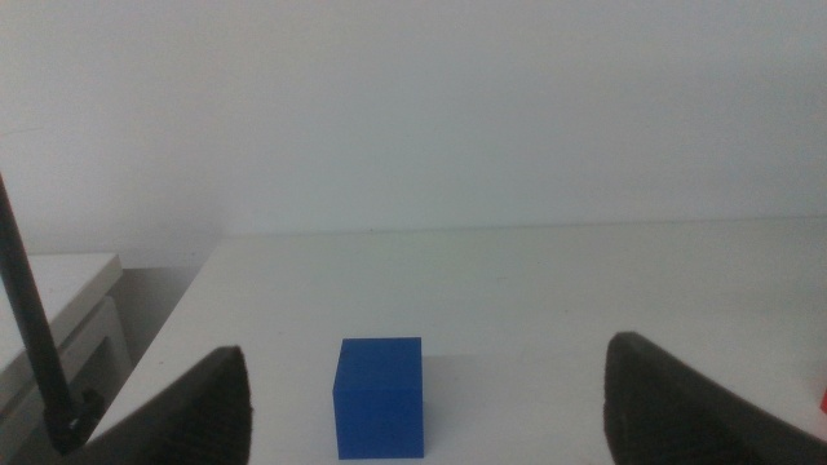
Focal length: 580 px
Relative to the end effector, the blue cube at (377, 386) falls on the left.
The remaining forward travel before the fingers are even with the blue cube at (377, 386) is 17 centimeters.
